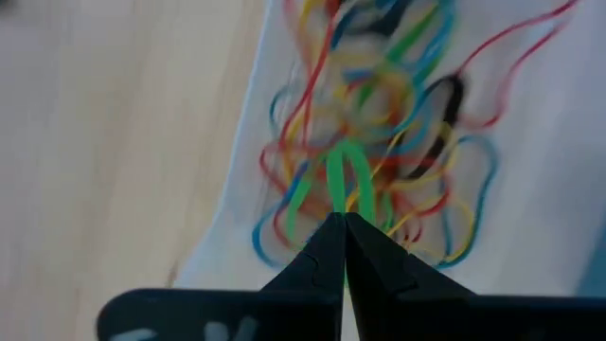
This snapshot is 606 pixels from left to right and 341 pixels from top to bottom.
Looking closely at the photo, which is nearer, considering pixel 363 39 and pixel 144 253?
pixel 363 39

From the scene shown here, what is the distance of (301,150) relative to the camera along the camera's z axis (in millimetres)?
171

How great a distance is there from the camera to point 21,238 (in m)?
0.188

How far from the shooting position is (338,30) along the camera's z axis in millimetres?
164

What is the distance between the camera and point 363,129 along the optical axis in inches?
6.48

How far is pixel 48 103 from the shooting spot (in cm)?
18.1

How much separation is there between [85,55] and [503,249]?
0.266 m

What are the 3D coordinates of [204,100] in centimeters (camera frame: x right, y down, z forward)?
(-5.8, -4.2, 17.6)

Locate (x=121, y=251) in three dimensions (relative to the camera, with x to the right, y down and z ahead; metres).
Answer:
(-0.112, 0.047, 0.185)

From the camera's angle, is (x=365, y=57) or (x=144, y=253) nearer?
(x=365, y=57)

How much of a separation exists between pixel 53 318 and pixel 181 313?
0.734ft

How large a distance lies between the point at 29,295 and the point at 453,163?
268mm

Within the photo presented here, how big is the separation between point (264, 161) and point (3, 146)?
16.0cm

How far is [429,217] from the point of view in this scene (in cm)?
16.9

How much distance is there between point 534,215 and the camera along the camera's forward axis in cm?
17.1

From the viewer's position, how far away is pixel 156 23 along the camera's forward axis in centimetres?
17.4
